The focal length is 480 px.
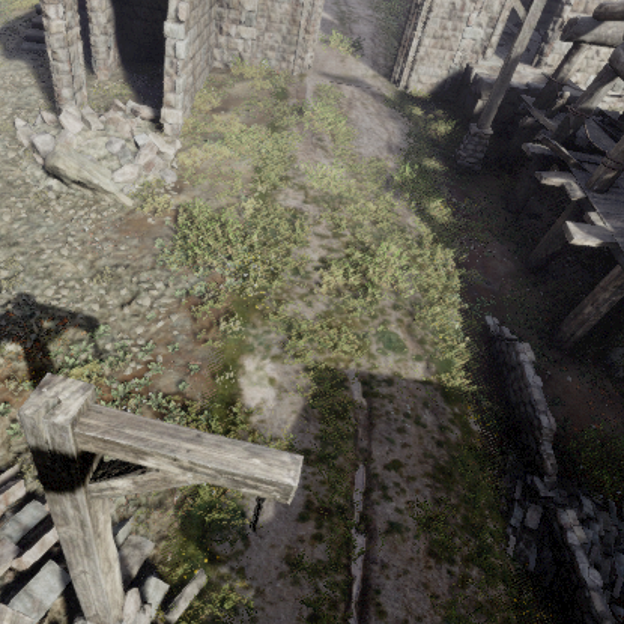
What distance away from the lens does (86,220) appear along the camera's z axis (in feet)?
34.0

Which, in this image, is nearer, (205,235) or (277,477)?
(277,477)

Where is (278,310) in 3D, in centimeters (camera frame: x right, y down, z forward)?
(-70, -4, 958)

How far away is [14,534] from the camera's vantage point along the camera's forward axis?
5.81 m

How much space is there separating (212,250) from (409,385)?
16.4 ft

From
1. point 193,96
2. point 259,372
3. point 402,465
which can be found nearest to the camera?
point 402,465

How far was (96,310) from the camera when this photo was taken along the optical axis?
29.0 ft

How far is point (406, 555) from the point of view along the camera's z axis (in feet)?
23.0

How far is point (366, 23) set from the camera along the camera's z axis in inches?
848

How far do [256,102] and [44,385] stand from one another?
14.6m

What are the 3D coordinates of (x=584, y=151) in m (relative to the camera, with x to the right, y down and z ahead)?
(6.54, -3.94, 12.32)

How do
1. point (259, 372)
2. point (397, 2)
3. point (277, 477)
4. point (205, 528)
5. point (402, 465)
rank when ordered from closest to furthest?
point (277, 477) < point (205, 528) < point (402, 465) < point (259, 372) < point (397, 2)

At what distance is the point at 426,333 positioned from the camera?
391 inches

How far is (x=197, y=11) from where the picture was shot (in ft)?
42.6

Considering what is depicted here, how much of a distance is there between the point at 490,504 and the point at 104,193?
10.0 meters

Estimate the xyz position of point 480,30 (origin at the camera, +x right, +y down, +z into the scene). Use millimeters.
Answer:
(5572, -9478, 16517)

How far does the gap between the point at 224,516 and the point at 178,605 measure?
4.03 feet

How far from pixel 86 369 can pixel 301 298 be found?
14.2 ft

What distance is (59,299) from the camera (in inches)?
348

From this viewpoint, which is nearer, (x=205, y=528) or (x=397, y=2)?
(x=205, y=528)

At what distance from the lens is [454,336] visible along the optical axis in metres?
10.1

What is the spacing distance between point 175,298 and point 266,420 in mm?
3225

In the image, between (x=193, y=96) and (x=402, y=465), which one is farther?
(x=193, y=96)
